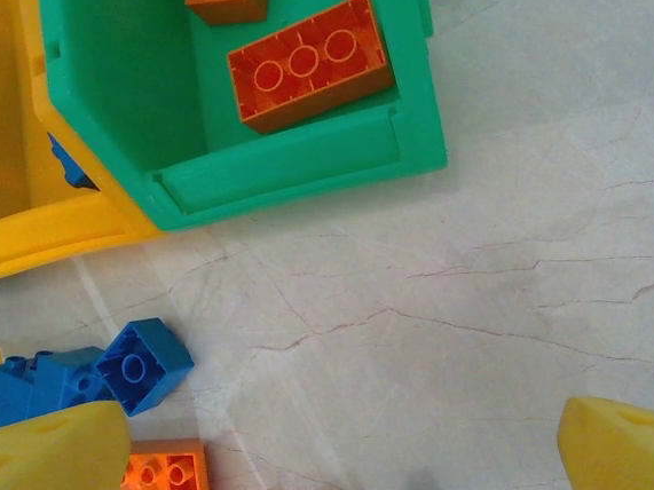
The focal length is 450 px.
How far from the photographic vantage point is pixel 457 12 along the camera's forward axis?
0.186 m

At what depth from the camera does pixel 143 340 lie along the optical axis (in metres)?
0.203

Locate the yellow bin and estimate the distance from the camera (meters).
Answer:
(42,234), 0.206 meters

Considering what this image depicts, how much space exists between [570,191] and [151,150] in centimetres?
16.2

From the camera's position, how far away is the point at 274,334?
0.681 ft

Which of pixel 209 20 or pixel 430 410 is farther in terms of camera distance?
pixel 209 20

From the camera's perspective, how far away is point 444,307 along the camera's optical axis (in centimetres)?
18.2

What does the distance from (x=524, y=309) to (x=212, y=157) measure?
132 millimetres

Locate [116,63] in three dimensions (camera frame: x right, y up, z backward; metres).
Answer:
(-0.079, 0.068, -0.170)

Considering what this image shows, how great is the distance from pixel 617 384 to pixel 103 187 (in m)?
0.208

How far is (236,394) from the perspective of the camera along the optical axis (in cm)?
21.3

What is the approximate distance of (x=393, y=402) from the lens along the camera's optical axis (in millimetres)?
187

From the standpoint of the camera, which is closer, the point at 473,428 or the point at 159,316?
the point at 473,428

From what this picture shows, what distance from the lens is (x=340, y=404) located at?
0.639ft

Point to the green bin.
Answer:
(306,160)

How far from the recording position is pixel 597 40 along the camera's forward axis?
167 millimetres

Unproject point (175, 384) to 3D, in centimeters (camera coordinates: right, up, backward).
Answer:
(-7.2, -6.7, -21.5)

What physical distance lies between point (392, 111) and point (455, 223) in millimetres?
58

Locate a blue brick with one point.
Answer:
[69,166]

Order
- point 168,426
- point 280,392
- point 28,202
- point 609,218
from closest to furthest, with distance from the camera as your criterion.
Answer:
point 609,218, point 280,392, point 168,426, point 28,202
